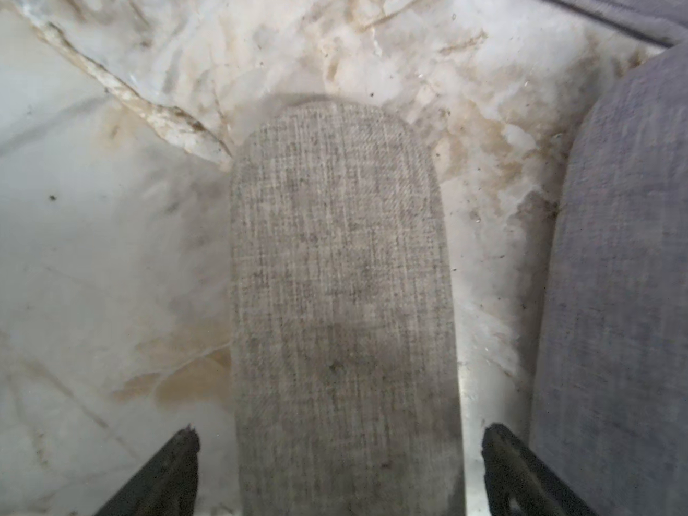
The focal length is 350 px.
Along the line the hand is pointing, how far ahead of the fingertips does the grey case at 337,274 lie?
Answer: 1.4 cm
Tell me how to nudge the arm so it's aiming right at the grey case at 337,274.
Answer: 0.0 cm to the left, then 4.2 cm up
